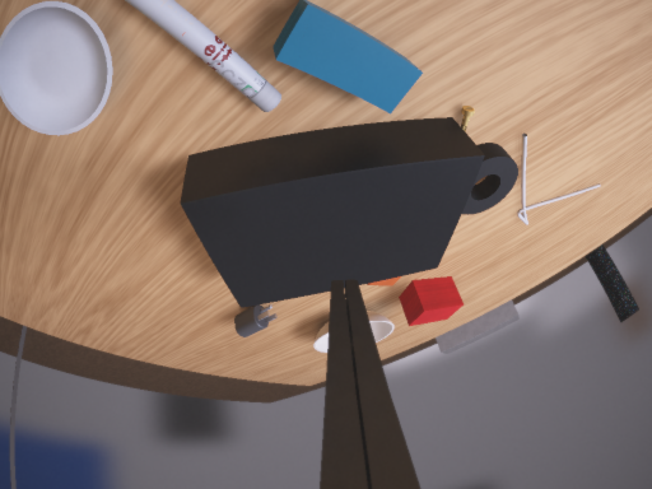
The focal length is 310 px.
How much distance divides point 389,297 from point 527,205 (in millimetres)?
226

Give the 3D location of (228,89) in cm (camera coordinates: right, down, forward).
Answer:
(-5.7, -9.0, 16.2)

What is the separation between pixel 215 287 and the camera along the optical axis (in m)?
0.33

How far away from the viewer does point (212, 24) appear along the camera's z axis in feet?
0.42

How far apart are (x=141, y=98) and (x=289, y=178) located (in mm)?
104

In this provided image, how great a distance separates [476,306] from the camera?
0.58 m

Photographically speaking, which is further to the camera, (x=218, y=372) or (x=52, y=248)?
(x=218, y=372)

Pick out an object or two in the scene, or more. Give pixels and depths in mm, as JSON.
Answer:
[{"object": "bolt", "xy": [466, 113], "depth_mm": 197}, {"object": "bowl", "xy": [54, 68], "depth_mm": 109}, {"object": "charger", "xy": [252, 320], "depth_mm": 355}, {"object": "box", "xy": [330, 205], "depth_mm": 190}, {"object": "block", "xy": [344, 56], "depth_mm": 138}, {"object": "marker", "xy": [210, 50], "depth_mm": 128}]

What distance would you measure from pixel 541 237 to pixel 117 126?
1.721ft

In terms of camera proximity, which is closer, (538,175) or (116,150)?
(116,150)

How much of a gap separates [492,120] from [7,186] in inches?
15.52

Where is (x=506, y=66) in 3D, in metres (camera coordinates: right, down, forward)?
(0.129, -0.128, 0.175)

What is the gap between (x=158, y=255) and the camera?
0.26m

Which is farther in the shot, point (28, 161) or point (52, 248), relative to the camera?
point (52, 248)

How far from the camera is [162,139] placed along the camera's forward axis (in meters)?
0.18

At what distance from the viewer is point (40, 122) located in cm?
12.1

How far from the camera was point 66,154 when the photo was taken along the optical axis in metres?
0.16

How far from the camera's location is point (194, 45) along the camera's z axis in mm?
124
